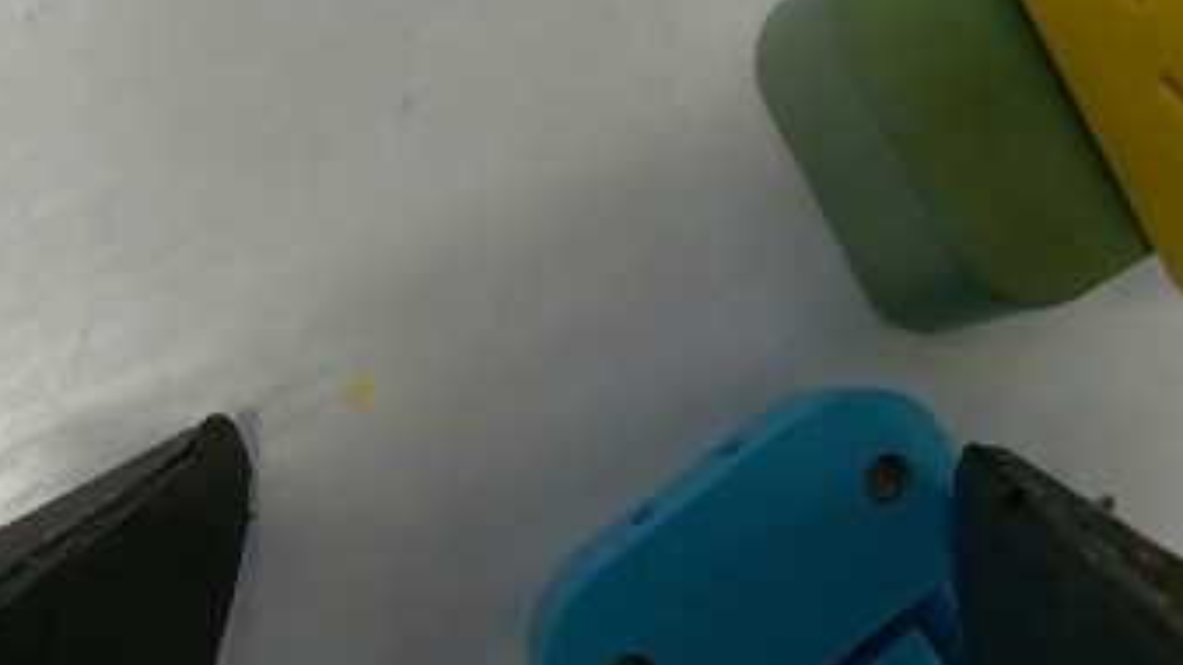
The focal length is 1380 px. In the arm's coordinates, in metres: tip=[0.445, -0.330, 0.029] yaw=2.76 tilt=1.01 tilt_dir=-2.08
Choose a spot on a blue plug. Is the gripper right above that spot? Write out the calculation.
Blue plug: pixel (750, 649)
Spot straight below the gripper: (579, 472)
Error right in the picture ~ 0.016 m
Error up in the picture ~ -0.018 m
Picture right, in the arm's axes = (cos(yaw), sin(yaw)) = (cos(2.76), sin(2.76)) = (-0.928, 0.372)
Picture up, in the arm's axes = (-sin(yaw), cos(yaw)) = (-0.372, -0.928)
Move = error right * picture right + error up * picture up = 0.016 * (-0.928, 0.372) + (-0.018) * (-0.372, -0.928) = (-0.008, 0.023) m
Target = tip + move = (0.445, -0.330) + (-0.008, 0.023) = (0.437, -0.307) m
Length of the move = sqrt((-0.008)**2 + 0.023**2) = 0.024 m
Lined up (within 0.02 m)? 0.024 >= 0.02, so no
